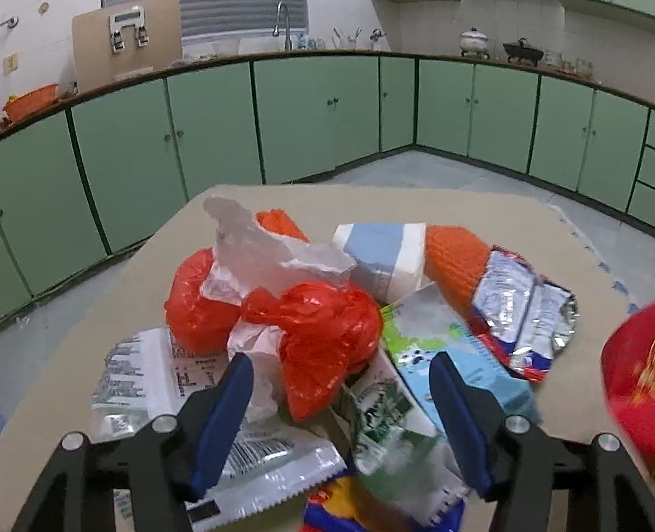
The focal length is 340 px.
camera-to-spot at (429, 33) distance: 2.33m.
the spot at (160, 145) depth (from camera): 1.27m.
the spot at (400, 34) ↔ the spot at (396, 176) distance: 1.70m.
the spot at (263, 314) compared to the spot at (386, 25), nearer: The spot at (263, 314).
viewer distance to the spot at (153, 101): 1.16m.
nearest to cam (the spot at (396, 176)|the spot at (400, 34)): The spot at (396, 176).
dist the spot at (160, 145) to the spot at (153, 101): 0.20m.
